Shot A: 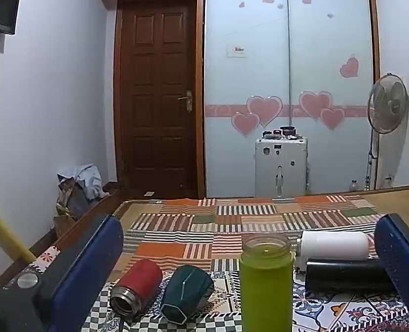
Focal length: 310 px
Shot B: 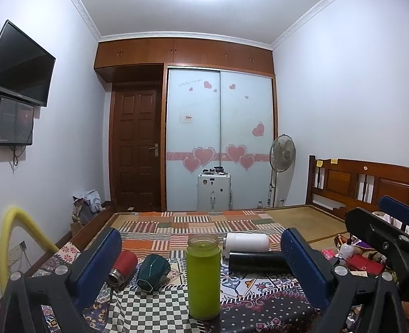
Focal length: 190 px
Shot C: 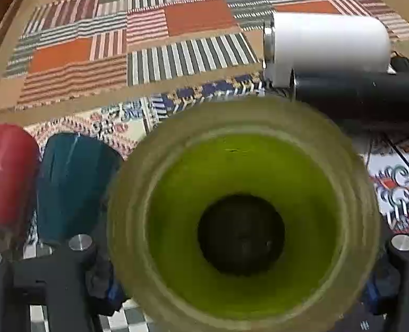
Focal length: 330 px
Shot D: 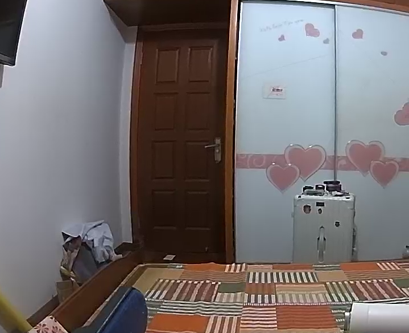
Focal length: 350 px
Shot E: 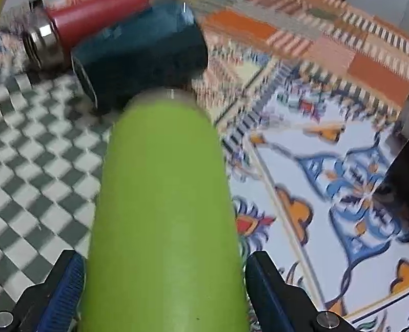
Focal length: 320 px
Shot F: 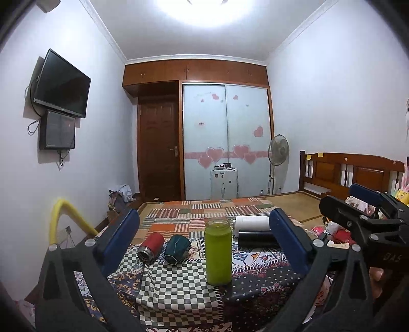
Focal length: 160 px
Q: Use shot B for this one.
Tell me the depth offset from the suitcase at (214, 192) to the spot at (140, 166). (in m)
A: Roughly 0.80 metres farther from the camera.
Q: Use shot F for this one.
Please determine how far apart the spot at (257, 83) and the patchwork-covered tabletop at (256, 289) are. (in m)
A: Estimated: 2.82 metres.
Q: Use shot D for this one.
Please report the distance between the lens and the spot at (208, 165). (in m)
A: The spot at (208, 165) sits about 2.98 metres away.
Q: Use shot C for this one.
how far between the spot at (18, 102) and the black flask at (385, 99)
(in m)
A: About 0.74 metres, straight-line.
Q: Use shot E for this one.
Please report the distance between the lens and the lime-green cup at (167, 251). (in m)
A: Roughly 0.10 metres from the viewpoint.
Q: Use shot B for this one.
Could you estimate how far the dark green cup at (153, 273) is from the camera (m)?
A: Somewhere near 0.38 metres.
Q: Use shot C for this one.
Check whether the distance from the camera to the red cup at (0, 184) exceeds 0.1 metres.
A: yes
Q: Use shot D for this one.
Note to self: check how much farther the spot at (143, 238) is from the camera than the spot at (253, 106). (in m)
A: Around 0.73 metres deeper.
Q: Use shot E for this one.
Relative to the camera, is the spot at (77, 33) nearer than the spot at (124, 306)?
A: no
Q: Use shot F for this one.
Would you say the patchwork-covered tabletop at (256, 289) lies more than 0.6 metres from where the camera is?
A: no
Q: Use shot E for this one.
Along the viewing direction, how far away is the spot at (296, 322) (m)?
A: Close to 0.08 metres.
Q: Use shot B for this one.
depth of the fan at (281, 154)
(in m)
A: Roughly 2.01 metres from the viewpoint.
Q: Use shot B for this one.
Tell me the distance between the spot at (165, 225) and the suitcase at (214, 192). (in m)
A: Estimated: 0.89 metres.
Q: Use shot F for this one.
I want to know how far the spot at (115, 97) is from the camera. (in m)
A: It's about 1.96 metres away.
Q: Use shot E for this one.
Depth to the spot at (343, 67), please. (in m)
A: The camera is 0.69 metres from the spot at (343, 67).
